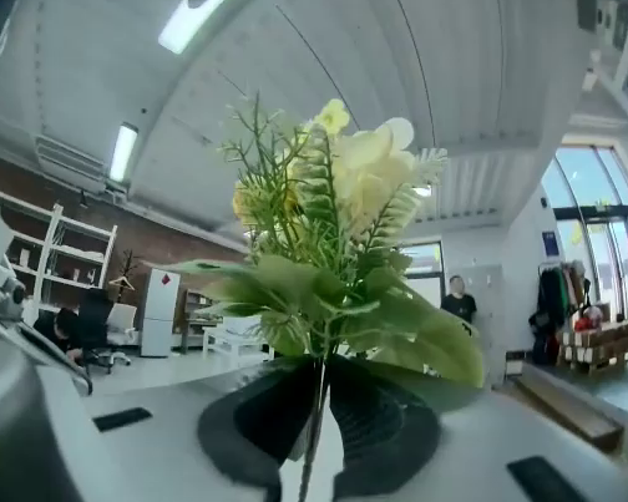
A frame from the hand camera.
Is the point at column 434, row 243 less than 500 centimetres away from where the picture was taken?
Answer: yes
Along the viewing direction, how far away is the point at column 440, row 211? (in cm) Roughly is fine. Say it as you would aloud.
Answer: two hundred ninety-one centimetres
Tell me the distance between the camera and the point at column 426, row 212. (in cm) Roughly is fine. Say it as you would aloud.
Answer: three hundred one centimetres
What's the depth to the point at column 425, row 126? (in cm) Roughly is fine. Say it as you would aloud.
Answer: one hundred fifty-three centimetres
